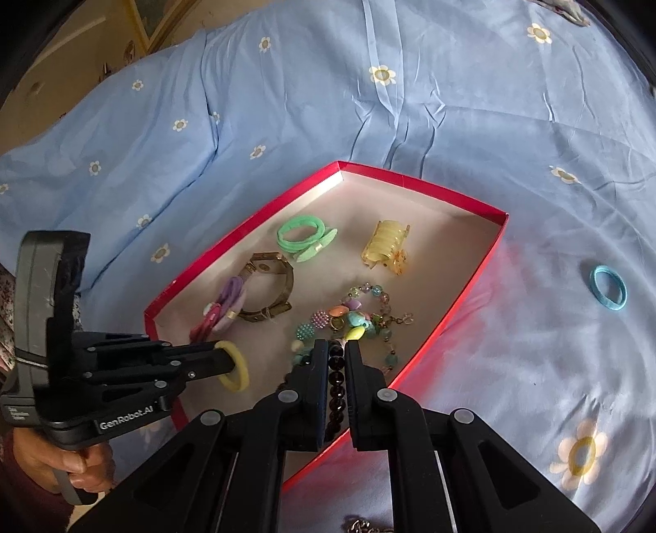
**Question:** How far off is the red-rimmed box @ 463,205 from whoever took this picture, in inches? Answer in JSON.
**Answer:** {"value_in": 7.9}

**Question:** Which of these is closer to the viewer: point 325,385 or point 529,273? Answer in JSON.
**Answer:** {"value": "point 325,385"}

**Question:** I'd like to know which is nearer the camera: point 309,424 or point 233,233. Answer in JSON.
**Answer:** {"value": "point 309,424"}

